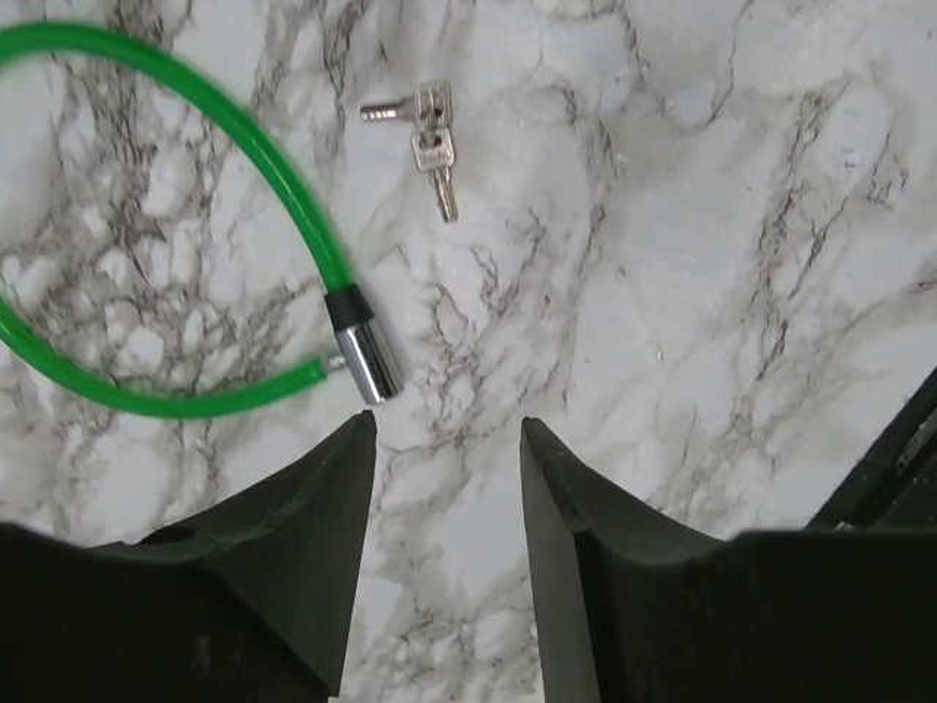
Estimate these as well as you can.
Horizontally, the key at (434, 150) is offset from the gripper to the left.
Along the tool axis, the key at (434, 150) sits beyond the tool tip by 15.4cm.
